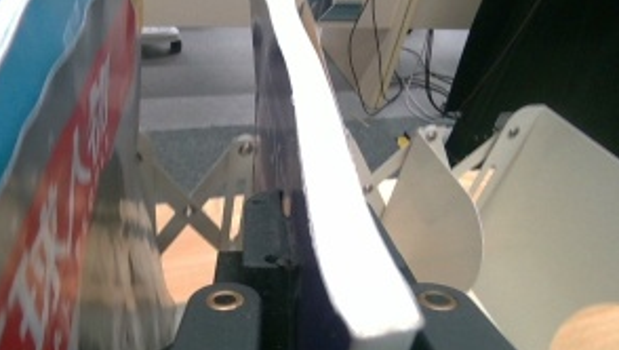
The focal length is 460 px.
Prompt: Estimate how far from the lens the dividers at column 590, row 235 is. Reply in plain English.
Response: From the lens, the dividers at column 590, row 235 is about 13 in away.

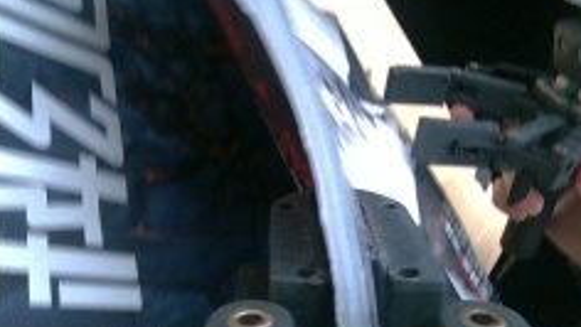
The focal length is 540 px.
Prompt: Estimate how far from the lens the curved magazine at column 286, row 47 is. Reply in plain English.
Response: From the lens, the curved magazine at column 286, row 47 is about 4 in away.

